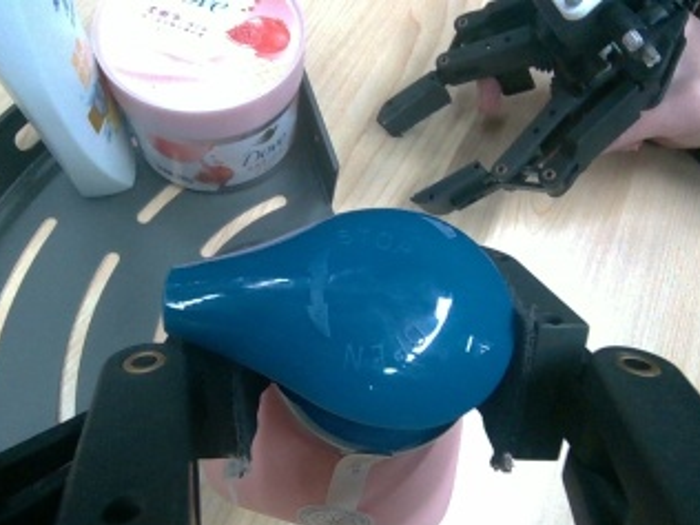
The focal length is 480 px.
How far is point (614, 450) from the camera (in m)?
0.062
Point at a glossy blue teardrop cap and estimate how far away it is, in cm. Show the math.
Position in the image: (359, 309)
Endpoints: (259, 247), (490, 393)
Apparent size = √((490 - 259)² + (393 - 247)²) = 273 px
Real size ≈ 4.5 cm
Distance from the camera = focal length × real size / apparent size = 480 × 4.5 / 273 = 7.9 cm
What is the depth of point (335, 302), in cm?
7.7
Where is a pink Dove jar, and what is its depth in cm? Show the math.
Position in the image: (200, 58)
Endpoints: (116, 96), (295, 96)
Apparent size = 295 - 116 = 179 px
Real size ≈ 8.0 cm
Distance from the camera = focal length × real size / apparent size = 480 × 8.0 / 179 = 21.5 cm
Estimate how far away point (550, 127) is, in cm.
22.4
